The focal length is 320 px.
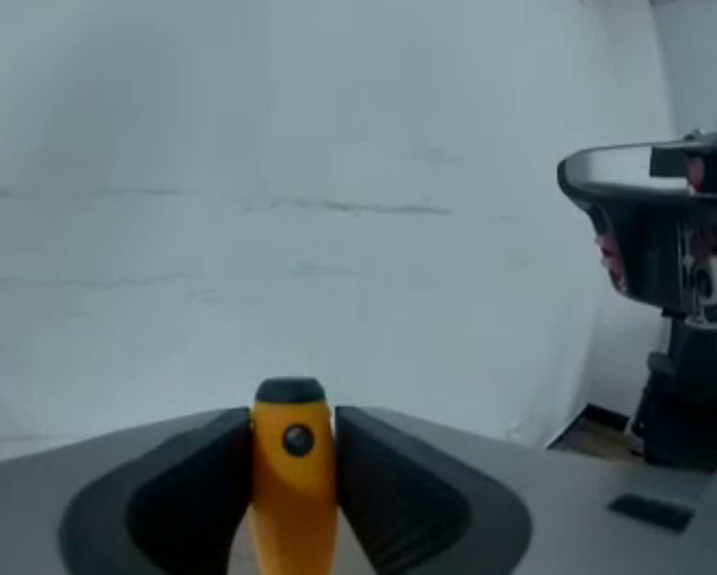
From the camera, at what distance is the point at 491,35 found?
0.647 metres

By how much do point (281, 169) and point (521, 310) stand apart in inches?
31.74

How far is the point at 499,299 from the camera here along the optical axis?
2.725 feet

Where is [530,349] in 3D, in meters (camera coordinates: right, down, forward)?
(0.558, 0.203, 1.037)

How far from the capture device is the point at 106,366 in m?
0.312

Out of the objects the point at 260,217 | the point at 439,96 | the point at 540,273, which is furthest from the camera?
the point at 540,273

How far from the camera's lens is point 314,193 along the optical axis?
1.446 feet

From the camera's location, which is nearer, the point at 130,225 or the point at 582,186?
the point at 582,186

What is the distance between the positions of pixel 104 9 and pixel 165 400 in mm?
494

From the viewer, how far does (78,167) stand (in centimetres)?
25.2

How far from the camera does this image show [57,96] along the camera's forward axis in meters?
0.217

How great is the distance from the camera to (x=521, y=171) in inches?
31.41

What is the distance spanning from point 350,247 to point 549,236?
0.778 m

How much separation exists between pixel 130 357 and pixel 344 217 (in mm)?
351

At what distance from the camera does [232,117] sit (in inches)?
13.66

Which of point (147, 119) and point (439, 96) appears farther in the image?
point (439, 96)

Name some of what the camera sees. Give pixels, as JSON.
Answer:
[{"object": "handle", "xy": [294, 543]}]

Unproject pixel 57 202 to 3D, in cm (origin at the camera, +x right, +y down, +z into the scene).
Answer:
(-31.5, -8.6, 24.5)
